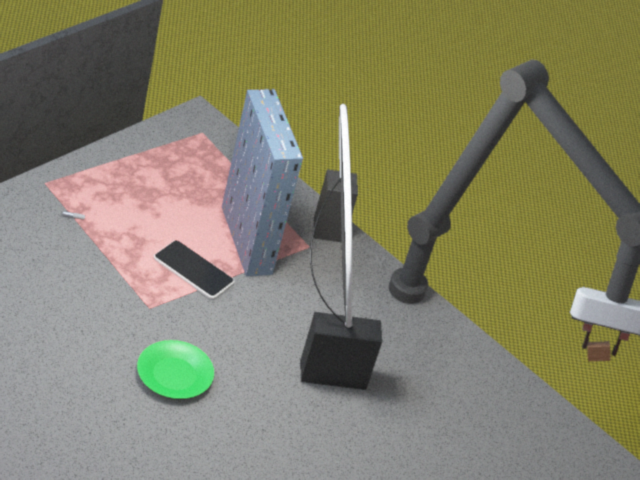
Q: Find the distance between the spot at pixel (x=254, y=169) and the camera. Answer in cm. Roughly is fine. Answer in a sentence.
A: It's about 323 cm away.
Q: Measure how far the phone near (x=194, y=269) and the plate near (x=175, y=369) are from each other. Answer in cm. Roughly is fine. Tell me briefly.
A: About 27 cm, straight-line.
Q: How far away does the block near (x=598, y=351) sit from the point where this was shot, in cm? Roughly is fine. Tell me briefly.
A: 304 cm.
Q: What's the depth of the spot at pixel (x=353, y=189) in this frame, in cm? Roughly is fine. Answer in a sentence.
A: It's about 337 cm away.
